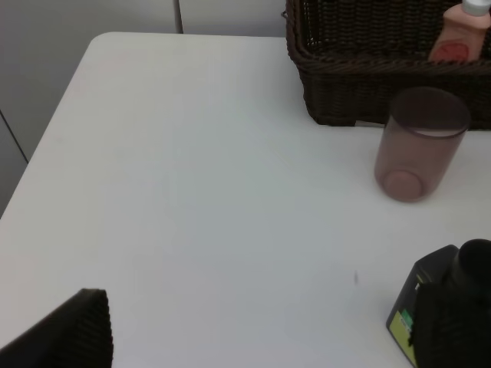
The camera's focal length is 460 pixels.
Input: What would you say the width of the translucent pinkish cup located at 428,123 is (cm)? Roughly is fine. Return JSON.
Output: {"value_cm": 6}
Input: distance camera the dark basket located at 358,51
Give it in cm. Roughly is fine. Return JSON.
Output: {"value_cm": 61}
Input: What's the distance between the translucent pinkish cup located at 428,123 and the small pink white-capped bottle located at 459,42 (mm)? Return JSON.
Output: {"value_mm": 163}
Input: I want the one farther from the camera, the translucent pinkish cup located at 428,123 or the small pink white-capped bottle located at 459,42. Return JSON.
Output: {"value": "small pink white-capped bottle"}
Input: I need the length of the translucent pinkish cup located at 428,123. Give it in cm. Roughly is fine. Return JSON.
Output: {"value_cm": 11}
